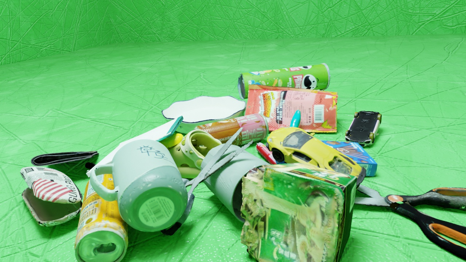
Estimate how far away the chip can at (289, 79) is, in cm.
88.4
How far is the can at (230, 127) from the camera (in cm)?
67.7
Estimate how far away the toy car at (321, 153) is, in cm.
49.6
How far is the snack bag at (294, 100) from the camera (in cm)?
75.4
